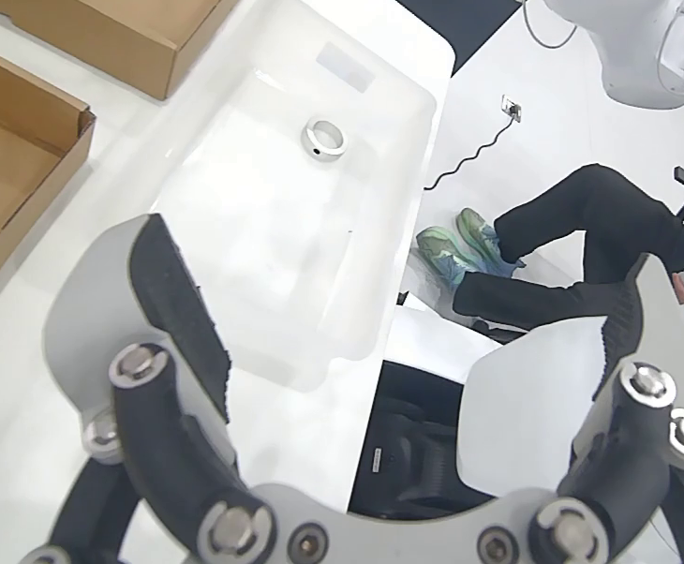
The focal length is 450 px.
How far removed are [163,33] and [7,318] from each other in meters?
0.296

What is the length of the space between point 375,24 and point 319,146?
0.267 meters

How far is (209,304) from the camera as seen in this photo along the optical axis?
0.380 meters

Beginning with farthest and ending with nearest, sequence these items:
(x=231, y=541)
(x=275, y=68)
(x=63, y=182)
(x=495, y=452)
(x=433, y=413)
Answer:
(x=433, y=413) > (x=275, y=68) > (x=495, y=452) > (x=63, y=182) > (x=231, y=541)

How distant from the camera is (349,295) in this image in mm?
433

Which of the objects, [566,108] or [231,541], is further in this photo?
[566,108]

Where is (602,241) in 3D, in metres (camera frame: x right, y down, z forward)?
(0.748, -0.112, 1.201)

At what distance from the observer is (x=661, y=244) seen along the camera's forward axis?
1.096 meters

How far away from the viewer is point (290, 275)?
1.385 feet

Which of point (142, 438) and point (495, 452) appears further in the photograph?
point (495, 452)

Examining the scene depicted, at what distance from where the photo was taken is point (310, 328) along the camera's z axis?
409mm

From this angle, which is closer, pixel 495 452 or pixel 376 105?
pixel 495 452

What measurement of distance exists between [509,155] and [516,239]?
2.252 feet

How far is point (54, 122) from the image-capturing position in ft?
1.089

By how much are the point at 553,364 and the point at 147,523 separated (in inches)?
13.64

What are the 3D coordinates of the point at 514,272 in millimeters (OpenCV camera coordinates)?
(624, -32, 1565)

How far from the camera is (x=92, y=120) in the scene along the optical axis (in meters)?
0.320

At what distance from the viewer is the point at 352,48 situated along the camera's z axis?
1.404 feet

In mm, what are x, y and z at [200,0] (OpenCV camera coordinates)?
(-155, -303, 469)

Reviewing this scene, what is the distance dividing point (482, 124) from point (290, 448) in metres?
1.835

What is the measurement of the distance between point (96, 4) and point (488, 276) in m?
1.104

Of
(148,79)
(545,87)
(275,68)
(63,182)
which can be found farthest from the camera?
(545,87)

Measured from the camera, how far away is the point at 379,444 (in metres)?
0.891
